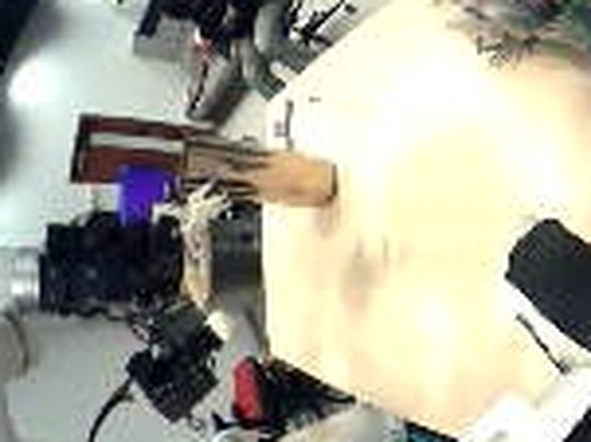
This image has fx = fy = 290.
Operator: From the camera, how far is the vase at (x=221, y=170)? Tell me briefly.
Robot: 52.2 centimeters or so.
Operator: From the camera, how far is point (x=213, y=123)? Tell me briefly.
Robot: 464.7 centimeters or so.
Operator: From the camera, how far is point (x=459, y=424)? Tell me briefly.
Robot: 33.6 centimeters or so.
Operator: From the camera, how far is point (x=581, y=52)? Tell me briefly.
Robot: 21.9 centimeters or so.
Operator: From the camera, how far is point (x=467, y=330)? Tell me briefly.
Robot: 34.4 centimeters or so.
